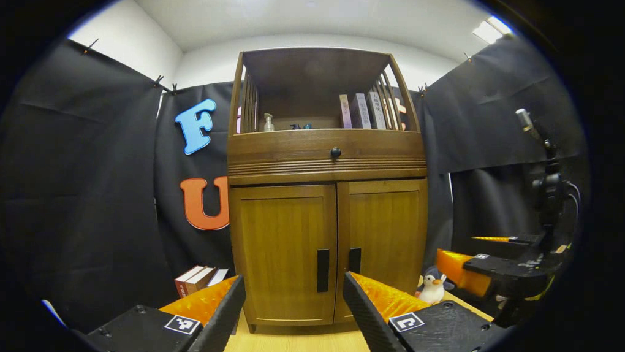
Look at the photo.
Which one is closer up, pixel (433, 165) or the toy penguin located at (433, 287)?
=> Looks like the toy penguin located at (433, 287).
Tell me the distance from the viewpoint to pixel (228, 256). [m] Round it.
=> Roughly 0.82 m from the viewpoint.
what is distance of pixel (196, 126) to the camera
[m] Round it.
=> Around 0.88 m.
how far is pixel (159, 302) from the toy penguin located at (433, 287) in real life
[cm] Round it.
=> It's about 118 cm.
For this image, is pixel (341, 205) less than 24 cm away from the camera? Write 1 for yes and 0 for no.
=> 0
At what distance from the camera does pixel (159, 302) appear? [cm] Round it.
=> 53 cm or so.
